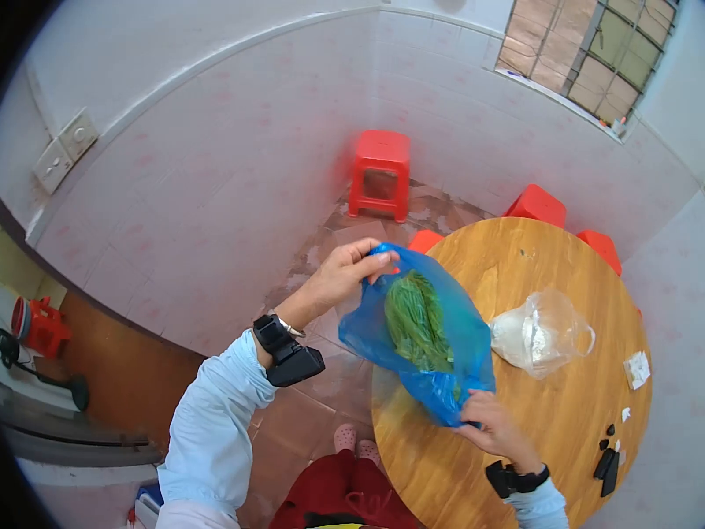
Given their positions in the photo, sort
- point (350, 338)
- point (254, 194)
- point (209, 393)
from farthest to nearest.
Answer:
1. point (254, 194)
2. point (350, 338)
3. point (209, 393)

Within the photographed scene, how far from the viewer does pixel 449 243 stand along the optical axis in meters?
0.808

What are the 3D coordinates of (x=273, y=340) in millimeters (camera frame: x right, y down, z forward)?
(-91, 85, 292)

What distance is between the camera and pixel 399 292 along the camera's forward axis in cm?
62.4

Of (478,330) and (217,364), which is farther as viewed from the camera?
(478,330)

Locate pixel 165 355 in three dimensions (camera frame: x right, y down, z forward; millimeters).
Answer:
(-732, 340, 818)

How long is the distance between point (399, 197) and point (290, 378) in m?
1.388

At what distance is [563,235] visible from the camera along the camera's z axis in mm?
836

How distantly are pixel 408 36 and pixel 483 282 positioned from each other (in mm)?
1279

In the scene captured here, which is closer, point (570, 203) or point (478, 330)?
point (478, 330)

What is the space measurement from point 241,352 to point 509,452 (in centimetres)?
37.2

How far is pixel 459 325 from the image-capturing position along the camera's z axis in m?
0.422

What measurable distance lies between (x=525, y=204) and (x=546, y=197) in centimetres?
22.9

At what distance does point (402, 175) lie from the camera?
1.397 metres

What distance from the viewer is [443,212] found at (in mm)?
1733

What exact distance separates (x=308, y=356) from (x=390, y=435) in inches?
15.75

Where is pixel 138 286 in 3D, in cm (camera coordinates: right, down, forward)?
(-65.3, 6.4, 63.2)

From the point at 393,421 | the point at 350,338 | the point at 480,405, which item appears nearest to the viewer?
the point at 480,405

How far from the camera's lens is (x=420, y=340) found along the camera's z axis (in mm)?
561

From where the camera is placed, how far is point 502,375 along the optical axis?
1.930ft

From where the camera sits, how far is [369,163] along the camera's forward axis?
4.583 feet

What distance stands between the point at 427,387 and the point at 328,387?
3.304ft

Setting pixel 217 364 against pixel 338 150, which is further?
pixel 338 150
